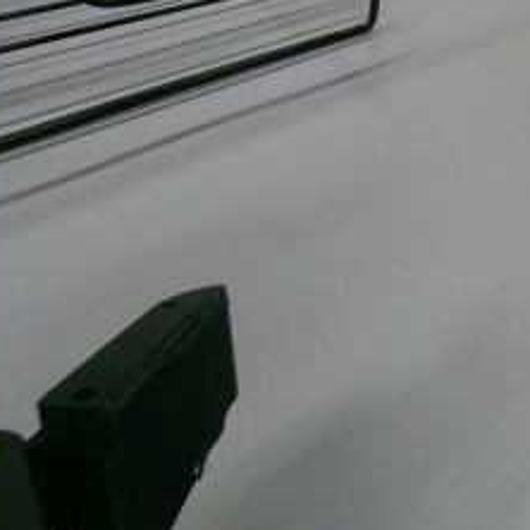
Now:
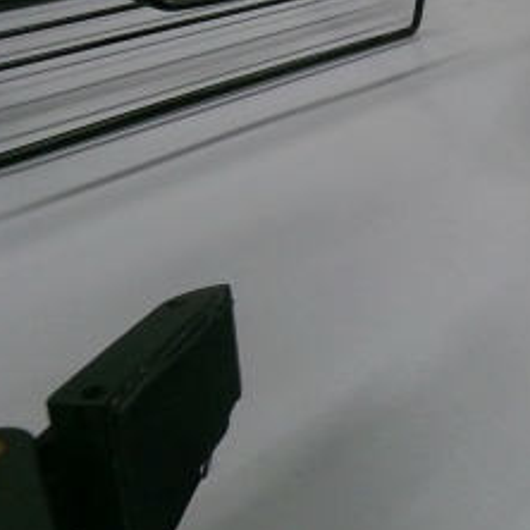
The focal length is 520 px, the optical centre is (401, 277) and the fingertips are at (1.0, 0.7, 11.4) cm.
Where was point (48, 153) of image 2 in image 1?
out of view
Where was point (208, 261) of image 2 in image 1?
[183, 261]
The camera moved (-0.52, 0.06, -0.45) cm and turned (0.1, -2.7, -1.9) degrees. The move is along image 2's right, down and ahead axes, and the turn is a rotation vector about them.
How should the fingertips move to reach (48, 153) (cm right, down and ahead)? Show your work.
Same point in image 1: out of view, so can't triangulate
Depth by eye ≈ 18.7 cm
Right of the camera = (x − centre x) × depth ÷ focal length = (48 − 401) × 18.7 ÷ 520 = -12.7 cm
Down from the camera = (y − centre y) × depth ÷ focal length = (153 − 277) × 18.7 ÷ 520 = -4.5 cm
From the fingertips = (right, down, depth) − fingertips = (-12.7, -4.5, 18.7) − (1.0, 0.7, 11.4) = (-13.7, -5.2, 7.3) cm
Between the fingers? no
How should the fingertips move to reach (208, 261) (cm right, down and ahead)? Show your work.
Same point in image 1: (183, 261)
Lens distortion: small
Without the rotation = (183, 261) rotated by (-0.1, 2.7, 1.9) degrees = (212, 256)
Shift in y = 256 − 261 = -5 px, too small to triangulate
Depth by eye ≈ 16.5 cm
Right of the camera = (x − centre x) × depth ÷ focal length = (208 − 401) × 16.5 ÷ 520 = -6.1 cm
Down from the camera = (y − centre y) × depth ÷ focal length = (261 − 277) × 16.5 ÷ 520 = -0.5 cm
From the fingertips = (right, down, depth) − fingertips = (-6.1, -0.5, 16.5) − (1.0, 0.7, 11.4) = (-7.1, -1.2, 5.1) cm
Between the fingers? no
